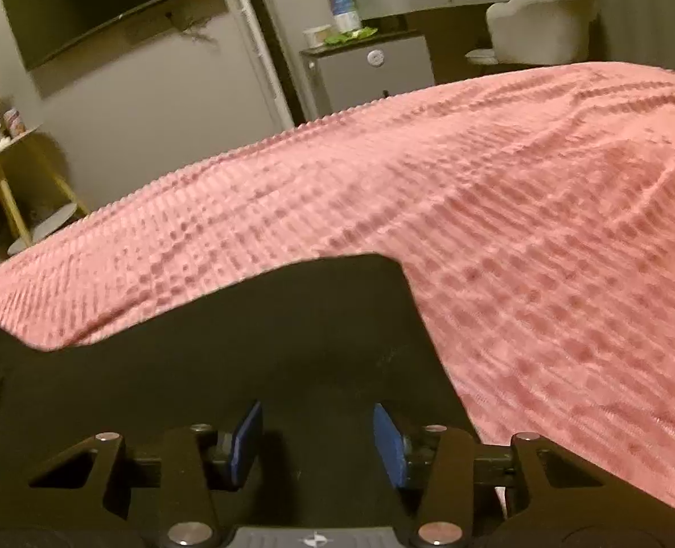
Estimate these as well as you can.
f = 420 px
Now find how far the wall television seen at (111, 0) is from the spot at (534, 410). Measure in millimetres.
Close to 1928 mm.
Which is at less depth: the spot at (452, 364) or the wall television seen at (111, 0)?
The closer one is the spot at (452, 364).
Which one is deeper in the image, the spot at (663, 268) or the spot at (534, 410)?
Looks like the spot at (663, 268).
